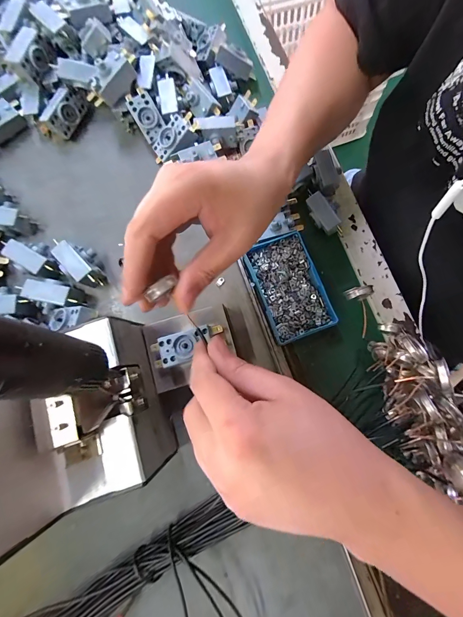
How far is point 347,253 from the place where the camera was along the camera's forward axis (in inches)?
13.29

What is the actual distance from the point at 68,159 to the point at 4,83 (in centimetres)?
10.8

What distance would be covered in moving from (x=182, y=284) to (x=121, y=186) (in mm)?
232

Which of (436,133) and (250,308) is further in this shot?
(250,308)

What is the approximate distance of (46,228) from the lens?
1.165ft

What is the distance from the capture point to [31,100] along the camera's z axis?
0.35 meters

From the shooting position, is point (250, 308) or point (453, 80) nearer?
point (453, 80)

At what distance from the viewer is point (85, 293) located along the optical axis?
333 mm

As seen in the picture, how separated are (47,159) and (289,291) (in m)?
0.33

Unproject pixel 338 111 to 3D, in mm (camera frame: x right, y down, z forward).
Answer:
(98, -179, 246)

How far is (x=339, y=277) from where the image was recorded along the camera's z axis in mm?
333

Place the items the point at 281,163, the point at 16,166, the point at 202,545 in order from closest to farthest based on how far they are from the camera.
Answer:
the point at 281,163
the point at 202,545
the point at 16,166

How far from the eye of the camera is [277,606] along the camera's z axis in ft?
0.86

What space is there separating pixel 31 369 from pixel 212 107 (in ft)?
1.08

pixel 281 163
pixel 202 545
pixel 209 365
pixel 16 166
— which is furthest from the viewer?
pixel 16 166

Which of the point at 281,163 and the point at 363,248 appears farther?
the point at 363,248

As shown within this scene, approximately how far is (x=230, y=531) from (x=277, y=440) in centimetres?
16.6

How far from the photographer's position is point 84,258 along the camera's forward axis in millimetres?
322

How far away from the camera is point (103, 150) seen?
358mm

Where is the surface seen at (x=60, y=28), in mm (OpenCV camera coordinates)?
(-183, -309, 329)

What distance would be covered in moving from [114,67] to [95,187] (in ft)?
0.41

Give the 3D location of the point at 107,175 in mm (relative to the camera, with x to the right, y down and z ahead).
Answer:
(-141, -158, 353)

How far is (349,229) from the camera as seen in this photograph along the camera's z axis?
341 millimetres
